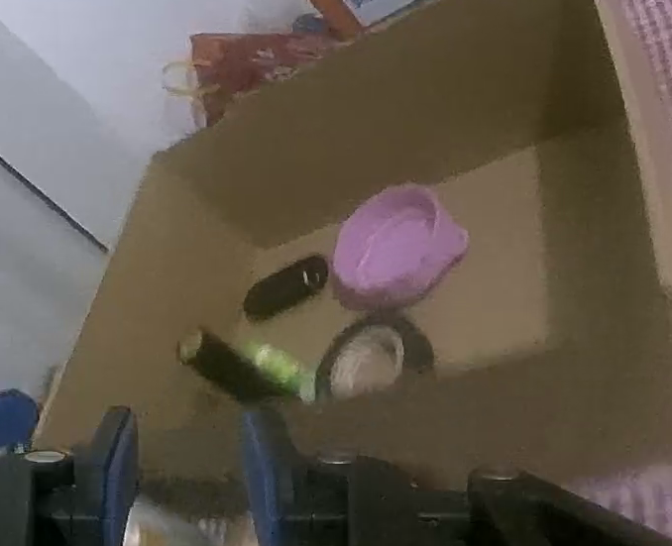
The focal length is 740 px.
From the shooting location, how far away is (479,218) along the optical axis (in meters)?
0.422

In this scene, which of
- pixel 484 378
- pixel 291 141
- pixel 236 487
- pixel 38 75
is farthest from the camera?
pixel 38 75

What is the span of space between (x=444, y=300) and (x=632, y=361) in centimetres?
19.5

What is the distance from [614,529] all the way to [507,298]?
0.304 metres

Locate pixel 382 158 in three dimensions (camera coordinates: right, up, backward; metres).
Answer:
(0.029, 0.070, -0.453)

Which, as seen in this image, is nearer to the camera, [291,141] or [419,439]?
[419,439]

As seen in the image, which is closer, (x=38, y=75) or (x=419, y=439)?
(x=419, y=439)

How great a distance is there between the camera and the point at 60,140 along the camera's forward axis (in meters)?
1.230

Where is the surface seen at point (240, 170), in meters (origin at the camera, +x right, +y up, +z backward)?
(-0.062, 0.067, -0.480)

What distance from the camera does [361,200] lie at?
485mm

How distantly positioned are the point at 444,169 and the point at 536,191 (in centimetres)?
6.8

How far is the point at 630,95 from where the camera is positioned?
24.2 centimetres

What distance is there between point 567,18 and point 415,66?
0.090 metres

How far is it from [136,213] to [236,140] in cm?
7.8

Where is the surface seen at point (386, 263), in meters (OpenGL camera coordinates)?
(0.029, 0.006, -0.431)

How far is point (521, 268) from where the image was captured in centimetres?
38.2

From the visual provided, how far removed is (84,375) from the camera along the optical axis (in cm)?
38.9

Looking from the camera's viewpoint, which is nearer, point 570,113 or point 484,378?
point 484,378

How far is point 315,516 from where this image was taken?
3.69 inches

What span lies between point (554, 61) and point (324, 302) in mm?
202

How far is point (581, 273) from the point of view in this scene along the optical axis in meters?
0.356

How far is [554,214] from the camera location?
38.9 cm

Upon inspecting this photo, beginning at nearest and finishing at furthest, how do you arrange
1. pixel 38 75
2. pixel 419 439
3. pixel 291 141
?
pixel 419 439, pixel 291 141, pixel 38 75
